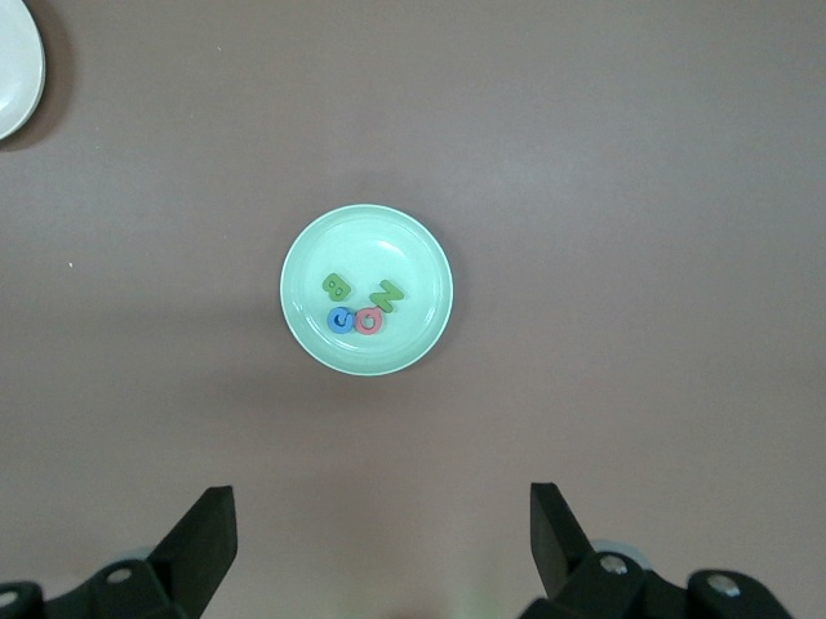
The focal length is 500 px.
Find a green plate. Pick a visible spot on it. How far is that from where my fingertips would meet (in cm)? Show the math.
Where the fingertips would meet: at (383, 493), depth ≈ 16.4 cm
Green plate: at (389, 248), depth ≈ 58.2 cm
Ahead = object depth - fingertip depth = 58.2 - 16.4 = 41.8 cm
Right of the fingertips ≈ -2.0 cm
Down from the fingertips ≈ -13.3 cm
Total distance = √(ahead² + right² + down²) = √(41.8² + (-2.0)² + (-13.3)²) = 43.9 cm
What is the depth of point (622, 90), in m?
0.555
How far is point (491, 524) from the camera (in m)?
0.641
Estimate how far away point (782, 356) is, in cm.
59.7
